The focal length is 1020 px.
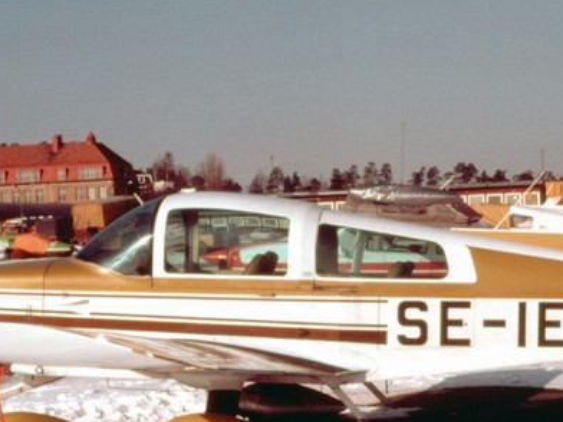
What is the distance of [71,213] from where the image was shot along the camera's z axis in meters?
62.7

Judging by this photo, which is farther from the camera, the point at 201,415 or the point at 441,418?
the point at 441,418

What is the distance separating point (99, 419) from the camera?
398 inches

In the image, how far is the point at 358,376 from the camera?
7771 millimetres

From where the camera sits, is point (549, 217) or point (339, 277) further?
point (549, 217)

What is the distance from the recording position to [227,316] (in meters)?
7.81

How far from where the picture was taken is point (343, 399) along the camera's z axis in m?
7.79

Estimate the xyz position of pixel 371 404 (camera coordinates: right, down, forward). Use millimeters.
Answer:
(939, 2025, 10541)

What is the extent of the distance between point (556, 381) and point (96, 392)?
538 centimetres

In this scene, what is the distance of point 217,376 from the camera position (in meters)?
7.85

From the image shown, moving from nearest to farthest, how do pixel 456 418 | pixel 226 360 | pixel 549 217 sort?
pixel 226 360 < pixel 456 418 < pixel 549 217

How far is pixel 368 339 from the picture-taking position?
770 cm

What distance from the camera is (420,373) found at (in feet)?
25.2

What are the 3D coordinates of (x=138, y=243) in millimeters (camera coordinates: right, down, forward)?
(-1115, 257, 8088)

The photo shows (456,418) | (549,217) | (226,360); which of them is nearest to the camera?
(226,360)

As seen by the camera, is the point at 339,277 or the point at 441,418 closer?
the point at 339,277

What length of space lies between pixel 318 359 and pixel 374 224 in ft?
3.68

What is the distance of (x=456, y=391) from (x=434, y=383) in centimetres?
54

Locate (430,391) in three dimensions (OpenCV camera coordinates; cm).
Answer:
(169, 205, 1142)

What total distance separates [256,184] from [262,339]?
68.0 feet

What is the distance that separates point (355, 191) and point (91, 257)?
430 inches

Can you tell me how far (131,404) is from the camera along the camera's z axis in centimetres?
1072

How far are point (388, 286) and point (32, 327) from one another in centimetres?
269
